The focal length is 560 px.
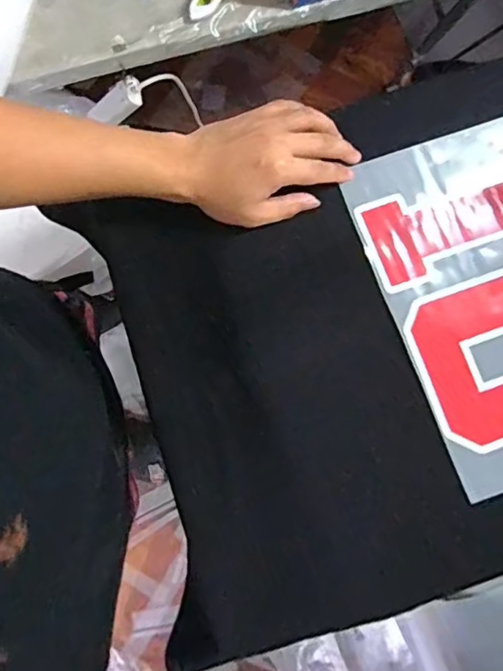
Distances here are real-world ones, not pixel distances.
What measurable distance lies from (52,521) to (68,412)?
0.260 feet

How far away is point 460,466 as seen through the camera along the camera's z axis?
529mm

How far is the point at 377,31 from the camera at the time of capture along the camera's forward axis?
138.4 centimetres

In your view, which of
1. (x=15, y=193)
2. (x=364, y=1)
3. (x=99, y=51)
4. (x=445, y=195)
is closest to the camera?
(x=15, y=193)

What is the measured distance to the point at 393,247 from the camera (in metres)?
0.522

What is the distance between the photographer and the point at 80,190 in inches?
16.11

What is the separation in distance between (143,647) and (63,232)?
0.983 metres

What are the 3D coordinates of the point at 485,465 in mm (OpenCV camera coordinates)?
(188, 95, 531)

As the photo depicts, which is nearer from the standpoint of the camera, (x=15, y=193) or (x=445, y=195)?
(x=15, y=193)

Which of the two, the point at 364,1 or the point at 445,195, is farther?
the point at 364,1

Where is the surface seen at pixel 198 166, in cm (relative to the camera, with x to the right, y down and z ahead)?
(-4.5, -14.5, 44.7)

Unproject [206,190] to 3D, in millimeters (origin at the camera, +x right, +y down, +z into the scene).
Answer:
(-38, -124, 448)

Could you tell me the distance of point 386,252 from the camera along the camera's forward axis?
522mm

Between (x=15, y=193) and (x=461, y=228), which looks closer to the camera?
(x=15, y=193)

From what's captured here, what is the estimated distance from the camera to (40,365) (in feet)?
1.293

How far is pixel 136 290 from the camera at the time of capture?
1.847ft

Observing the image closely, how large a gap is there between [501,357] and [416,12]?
3.924ft

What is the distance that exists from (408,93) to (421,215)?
0.121 metres

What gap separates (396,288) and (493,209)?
12.1 cm

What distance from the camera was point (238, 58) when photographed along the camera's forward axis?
1423 millimetres

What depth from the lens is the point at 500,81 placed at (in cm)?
52.6

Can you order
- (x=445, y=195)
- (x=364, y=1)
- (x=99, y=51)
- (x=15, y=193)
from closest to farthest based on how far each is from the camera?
(x=15, y=193)
(x=445, y=195)
(x=99, y=51)
(x=364, y=1)

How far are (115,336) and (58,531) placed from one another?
41.91 inches
